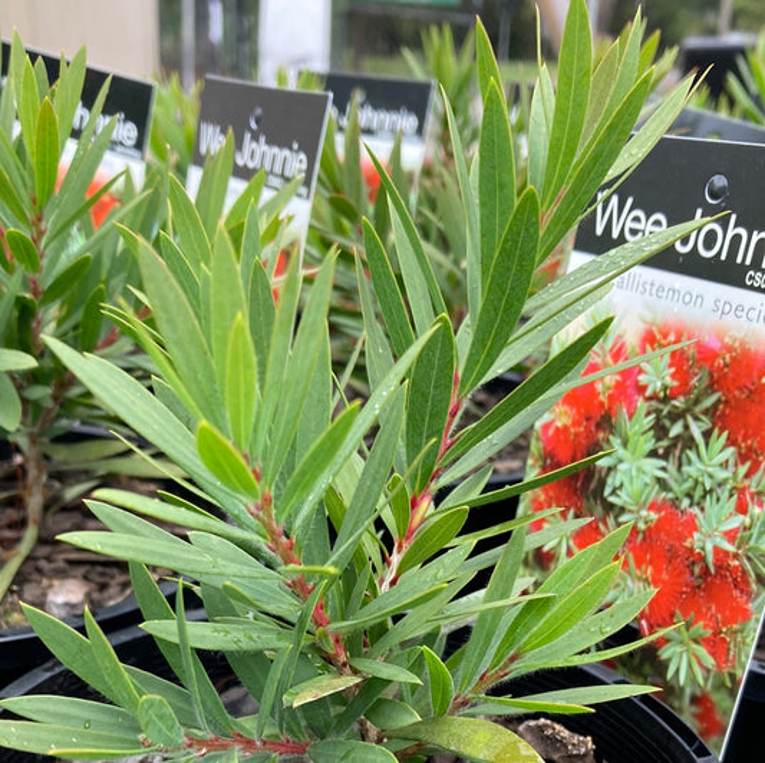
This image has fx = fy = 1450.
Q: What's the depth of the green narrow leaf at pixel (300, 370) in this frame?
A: About 39.8 centimetres
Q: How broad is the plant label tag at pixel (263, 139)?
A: About 7.8 centimetres
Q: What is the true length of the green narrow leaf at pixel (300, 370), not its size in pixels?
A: About 6.5 centimetres
